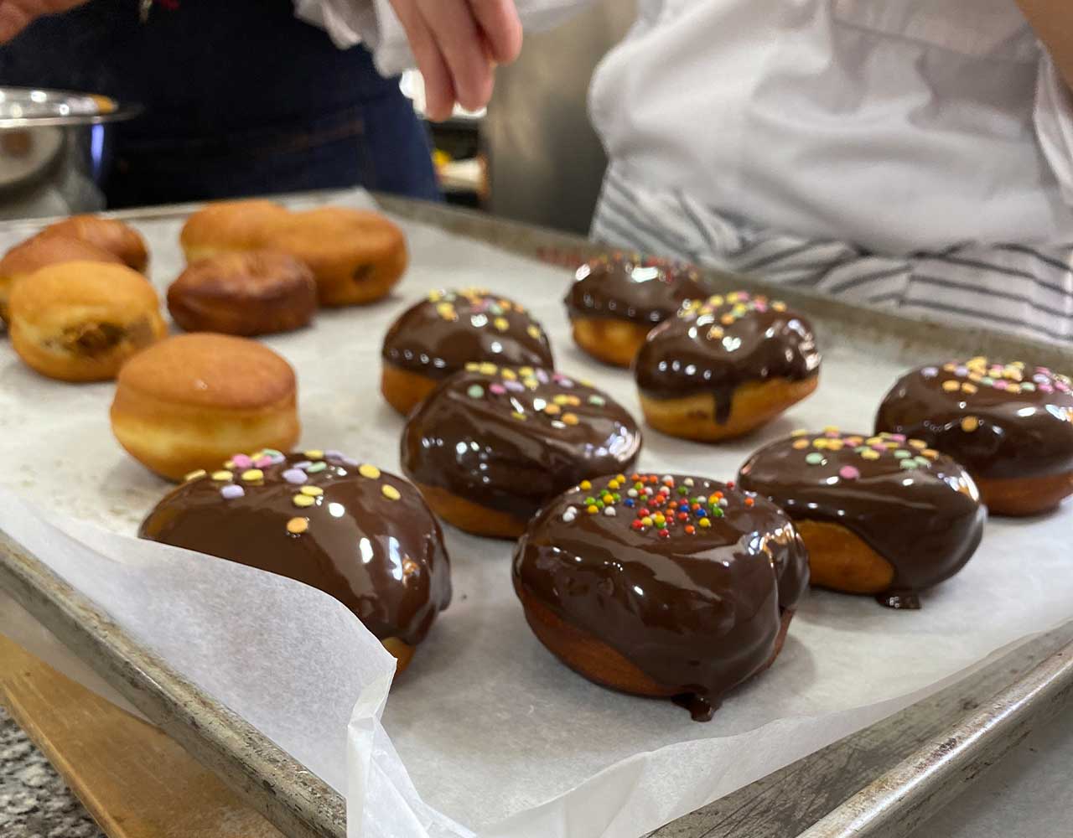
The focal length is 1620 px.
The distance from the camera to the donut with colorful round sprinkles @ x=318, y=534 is 476mm.
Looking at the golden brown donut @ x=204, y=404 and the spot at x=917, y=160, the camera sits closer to the golden brown donut @ x=204, y=404.
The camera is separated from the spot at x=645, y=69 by 783mm.
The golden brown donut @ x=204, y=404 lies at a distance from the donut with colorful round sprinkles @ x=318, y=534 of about 135mm.
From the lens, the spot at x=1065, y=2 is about 599mm away.
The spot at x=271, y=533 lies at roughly 476mm from the camera.
